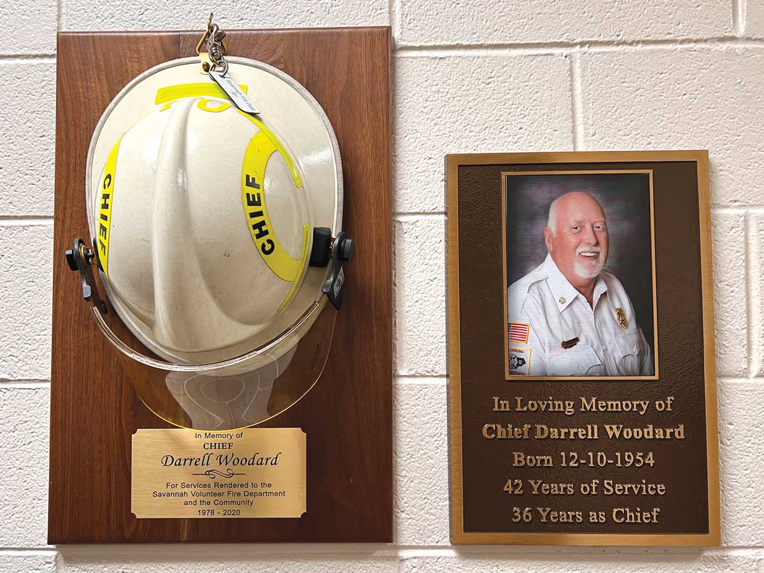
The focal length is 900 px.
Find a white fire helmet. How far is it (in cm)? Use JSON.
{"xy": [217, 240], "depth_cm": 89.8}
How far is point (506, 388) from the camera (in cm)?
107.1
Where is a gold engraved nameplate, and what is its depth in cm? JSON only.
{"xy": [218, 473], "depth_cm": 106.3}
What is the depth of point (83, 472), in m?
1.068
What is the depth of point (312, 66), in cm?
108.5
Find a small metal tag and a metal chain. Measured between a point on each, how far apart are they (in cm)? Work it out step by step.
Small metal tag: pixel (234, 92), depth: about 98.6 cm
Metal chain: pixel (214, 46), depth: about 104.0 cm
Gap in the image plane: about 7.2 cm
Depth gap = 104.0 - 98.6 = 5.4 cm
Distance = sqrt(gap in the image plane^2 + depth gap^2) = sqrt(7.2^2 + 5.4^2) = 9.0 cm
